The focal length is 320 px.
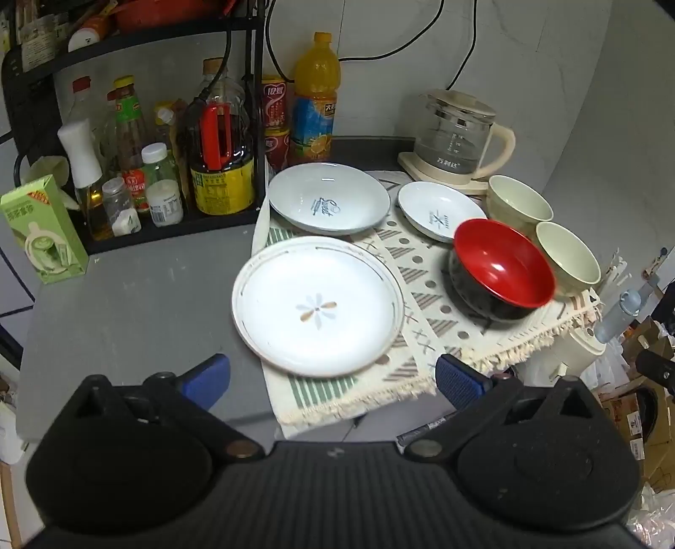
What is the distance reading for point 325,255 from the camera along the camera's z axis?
16.43 inches

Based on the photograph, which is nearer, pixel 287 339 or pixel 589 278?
pixel 287 339

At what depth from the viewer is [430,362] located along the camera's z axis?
34.6 centimetres

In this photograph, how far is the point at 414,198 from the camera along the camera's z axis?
54.4 centimetres

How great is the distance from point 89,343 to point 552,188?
1448 mm

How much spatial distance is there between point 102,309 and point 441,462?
43.9 cm

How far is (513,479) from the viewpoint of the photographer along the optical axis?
0.045 metres

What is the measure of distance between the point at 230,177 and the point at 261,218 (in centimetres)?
7.4

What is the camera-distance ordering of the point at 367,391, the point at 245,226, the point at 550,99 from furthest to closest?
the point at 550,99, the point at 245,226, the point at 367,391

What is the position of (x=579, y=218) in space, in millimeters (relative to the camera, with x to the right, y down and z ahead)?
(932, -242, 910)

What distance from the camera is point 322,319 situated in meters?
0.367

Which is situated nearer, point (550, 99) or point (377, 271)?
point (377, 271)

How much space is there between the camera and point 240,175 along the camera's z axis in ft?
1.353

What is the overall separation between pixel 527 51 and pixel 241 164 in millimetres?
804

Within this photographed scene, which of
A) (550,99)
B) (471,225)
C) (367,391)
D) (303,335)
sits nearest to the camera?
(367,391)

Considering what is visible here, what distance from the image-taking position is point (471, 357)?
36.1 cm

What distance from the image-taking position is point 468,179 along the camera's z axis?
595 mm

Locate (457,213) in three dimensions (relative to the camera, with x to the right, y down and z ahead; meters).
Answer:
(0.231, -0.128, 0.548)

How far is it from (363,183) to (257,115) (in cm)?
23.5

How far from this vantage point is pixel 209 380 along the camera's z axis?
0.365 feet

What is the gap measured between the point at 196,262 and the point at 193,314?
9.0 cm

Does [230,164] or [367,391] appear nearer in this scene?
[367,391]

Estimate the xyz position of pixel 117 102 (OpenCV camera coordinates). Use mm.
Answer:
(-303, -250, 306)
